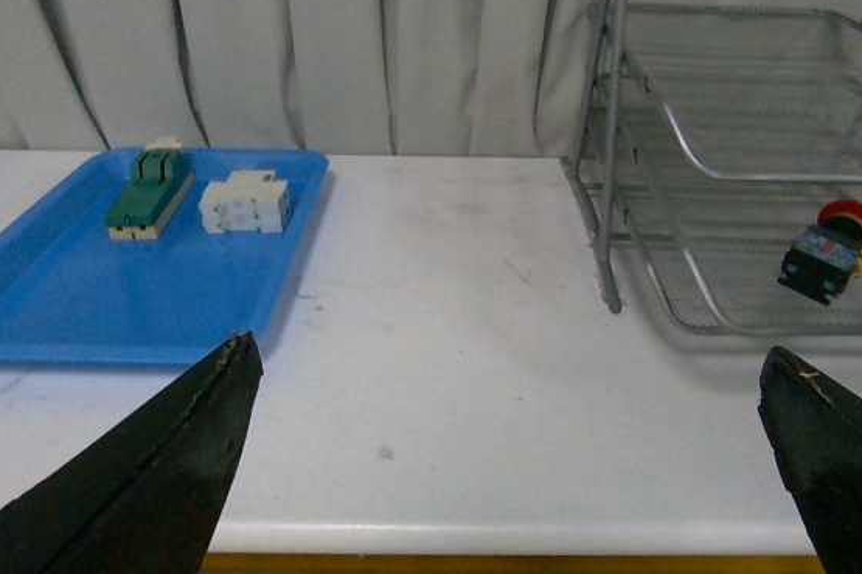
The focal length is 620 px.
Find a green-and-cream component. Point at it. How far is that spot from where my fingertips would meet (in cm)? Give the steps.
Where the fingertips would meet: pixel (498, 341), depth ≈ 10.2 cm
Green-and-cream component: pixel (151, 199), depth ≈ 60.3 cm
Ahead = object depth - fingertip depth = 60.3 - 10.2 = 50.1 cm
Right of the fingertips ≈ -29.4 cm
Down from the fingertips ≈ -3.2 cm
Total distance = √(ahead² + right² + down²) = √(50.1² + (-29.4)² + (-3.2)²) = 58.2 cm
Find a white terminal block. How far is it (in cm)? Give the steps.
Position in the image: (244, 204)
Edges: (201, 201), (289, 201)
Apparent span = 289 - 201 = 88 px
True span ≈ 8.3 cm
Distance from the camera = focal length × true span / apparent span = 620 × 8.3 / 88 = 58.5 cm
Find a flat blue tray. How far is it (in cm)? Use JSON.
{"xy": [42, 297], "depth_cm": 51.5}
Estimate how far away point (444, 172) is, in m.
0.72
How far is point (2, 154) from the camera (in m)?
0.73
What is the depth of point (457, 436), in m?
0.41
